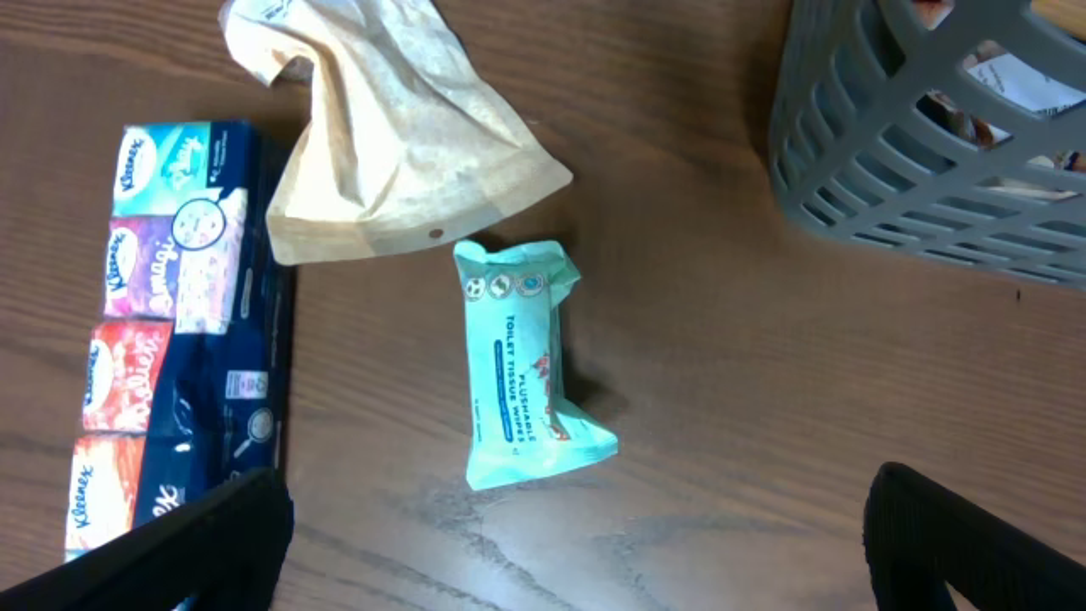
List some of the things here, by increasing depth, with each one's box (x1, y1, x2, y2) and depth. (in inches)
- gray plastic basket: [769, 0, 1086, 289], 7.6 in
- toilet tissue wipes packet: [453, 241, 618, 490], 10.2 in
- crumpled beige paper bag: [221, 0, 572, 265], 11.5 in

